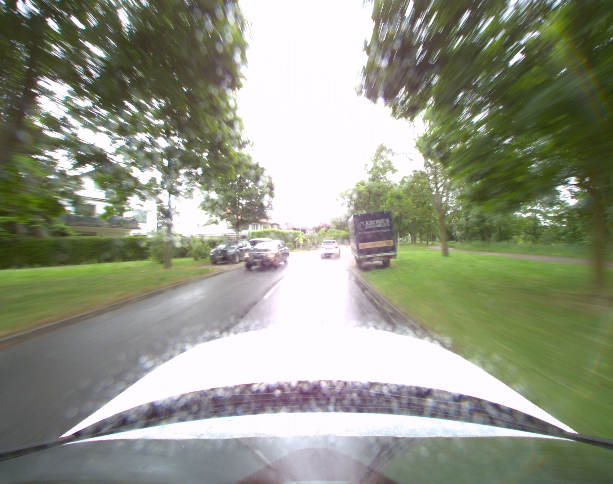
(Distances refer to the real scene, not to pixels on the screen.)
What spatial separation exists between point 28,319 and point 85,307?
0.85 metres

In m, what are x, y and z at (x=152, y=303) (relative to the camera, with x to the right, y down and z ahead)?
(-4.05, 1.59, 5.85)

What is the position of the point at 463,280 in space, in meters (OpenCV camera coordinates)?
(4.55, 1.16, 6.80)

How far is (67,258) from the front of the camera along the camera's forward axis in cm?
1539

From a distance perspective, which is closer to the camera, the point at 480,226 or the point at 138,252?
the point at 138,252

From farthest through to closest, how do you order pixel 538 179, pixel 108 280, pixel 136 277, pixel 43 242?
pixel 43 242 > pixel 136 277 > pixel 108 280 > pixel 538 179

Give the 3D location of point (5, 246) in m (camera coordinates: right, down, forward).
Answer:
(-17.47, 0.35, 13.12)

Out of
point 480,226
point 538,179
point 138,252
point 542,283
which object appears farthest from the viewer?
point 480,226

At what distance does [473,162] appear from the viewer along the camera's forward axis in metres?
4.21

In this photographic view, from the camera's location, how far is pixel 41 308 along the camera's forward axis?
16.1ft

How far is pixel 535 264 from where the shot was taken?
373 inches

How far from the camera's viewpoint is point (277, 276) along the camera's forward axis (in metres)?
9.91

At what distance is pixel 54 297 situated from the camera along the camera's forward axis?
5806 millimetres

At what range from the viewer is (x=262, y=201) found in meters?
20.2

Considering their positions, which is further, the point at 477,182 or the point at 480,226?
the point at 480,226

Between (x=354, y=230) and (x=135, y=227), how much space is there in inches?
1056

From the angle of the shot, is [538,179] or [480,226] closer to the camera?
[538,179]

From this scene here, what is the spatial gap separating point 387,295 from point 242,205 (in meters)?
19.7

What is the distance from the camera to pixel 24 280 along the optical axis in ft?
26.2

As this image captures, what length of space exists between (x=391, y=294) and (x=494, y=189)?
3.57 metres

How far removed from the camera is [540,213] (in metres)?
34.2

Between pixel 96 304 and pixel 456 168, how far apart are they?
814 centimetres

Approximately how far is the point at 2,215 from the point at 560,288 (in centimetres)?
2739
